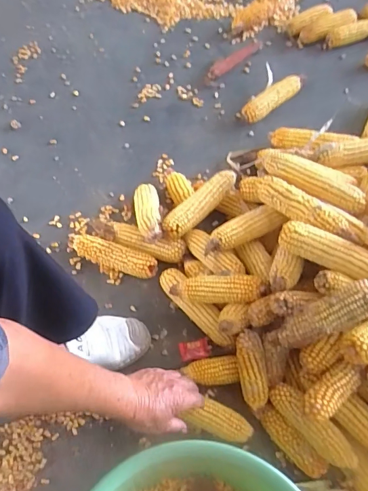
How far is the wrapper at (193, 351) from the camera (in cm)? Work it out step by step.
Endpoints: (179, 353), (211, 346)
Real size ≈ 5.9 cm
Apparent size = √((211 - 179)² + (353 - 346)²) = 33 px
Focal length ≈ 400 px
Distance from the camera = focal length · real size / apparent size = 400 · 5.9 / 33 = 71.5 cm
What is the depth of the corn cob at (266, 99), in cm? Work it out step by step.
Endpoints: (241, 119), (300, 77)
Real size ≈ 17.2 cm
Apparent size = √((300 - 241)² + (119 - 77)²) = 72 px
Distance from the camera = focal length · real size / apparent size = 400 · 17.2 / 72 = 95.6 cm
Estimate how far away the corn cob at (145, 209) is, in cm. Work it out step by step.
Endpoints: (144, 183), (150, 240)
Real size ≈ 11.3 cm
Apparent size = √((150 - 144)² + (240 - 183)²) = 57 px
Distance from the camera = focal length · real size / apparent size = 400 · 11.3 / 57 = 79.3 cm
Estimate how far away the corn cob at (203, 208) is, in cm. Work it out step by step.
Endpoints: (166, 234), (234, 172)
Real size ≈ 17.6 cm
Apparent size = √((234 - 166)² + (234 - 172)²) = 92 px
Distance from the camera = focal length · real size / apparent size = 400 · 17.6 / 92 = 76.5 cm
